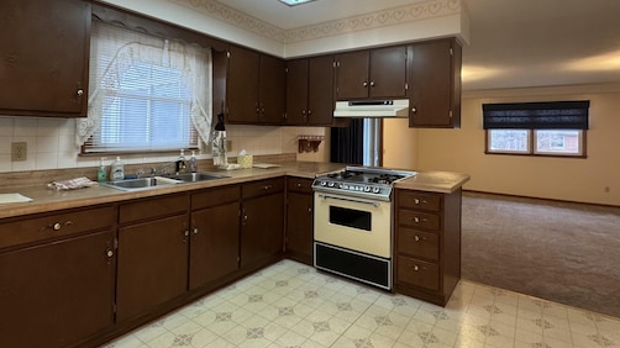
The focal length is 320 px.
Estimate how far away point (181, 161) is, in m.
2.906
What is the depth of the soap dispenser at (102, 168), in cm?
239.1
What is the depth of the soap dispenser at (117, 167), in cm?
244.1
